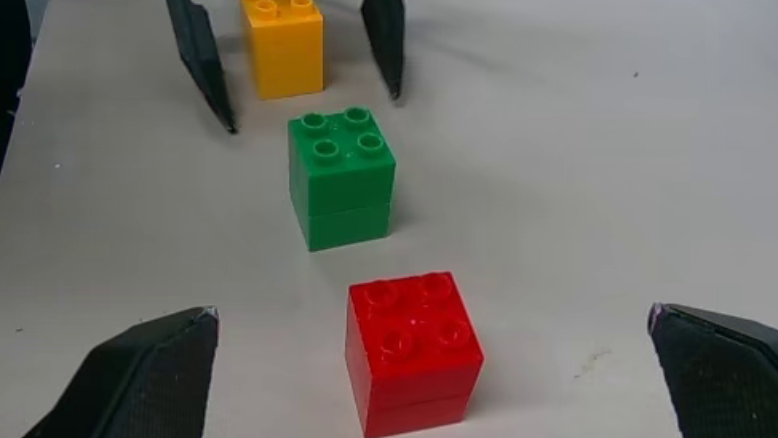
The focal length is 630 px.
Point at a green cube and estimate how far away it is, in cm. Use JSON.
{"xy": [342, 165], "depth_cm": 19.8}
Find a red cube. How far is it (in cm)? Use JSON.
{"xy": [412, 354], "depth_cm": 15.4}
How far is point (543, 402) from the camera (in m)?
0.187
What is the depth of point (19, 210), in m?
0.222
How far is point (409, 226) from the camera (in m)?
0.232
